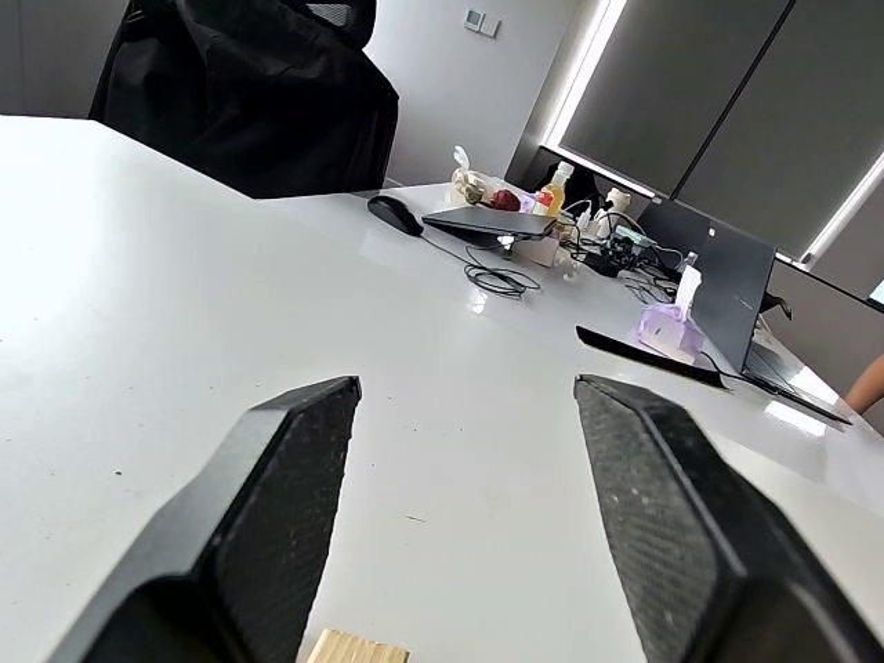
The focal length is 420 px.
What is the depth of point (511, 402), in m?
0.392
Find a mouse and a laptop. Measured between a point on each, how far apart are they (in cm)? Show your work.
Mouse: pixel (391, 210), depth ≈ 70.5 cm
Laptop: pixel (732, 330), depth ≈ 83.5 cm
Gap across the image ≈ 68.4 cm
Depth gap = 83.5 - 70.5 = 13.0 cm
Distance = sqrt(gap across the image^2 + depth gap^2) = sqrt(68.4^2 + 13.0^2) = 69.6 cm
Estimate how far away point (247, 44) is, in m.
0.662
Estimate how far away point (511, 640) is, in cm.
20.8
